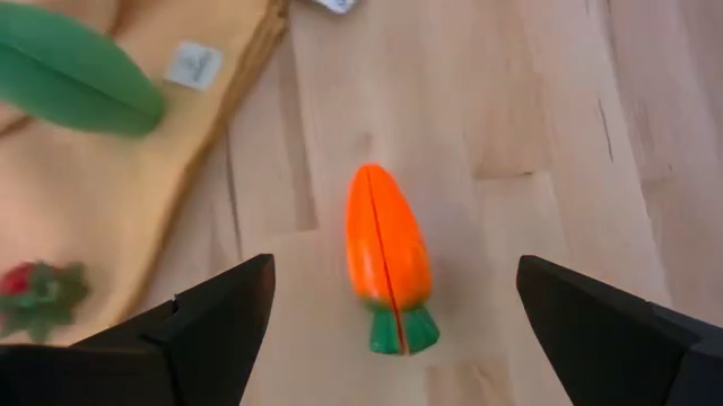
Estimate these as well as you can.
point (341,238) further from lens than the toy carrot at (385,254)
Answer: yes
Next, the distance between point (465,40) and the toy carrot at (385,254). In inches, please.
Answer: Approximately 5.6 inches.
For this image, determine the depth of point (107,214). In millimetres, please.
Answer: Roughly 204 millimetres.
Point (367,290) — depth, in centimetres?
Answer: 16.6 centimetres or so.
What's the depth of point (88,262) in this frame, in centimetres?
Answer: Depth: 20.0 centimetres.
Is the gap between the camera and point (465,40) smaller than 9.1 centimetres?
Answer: no
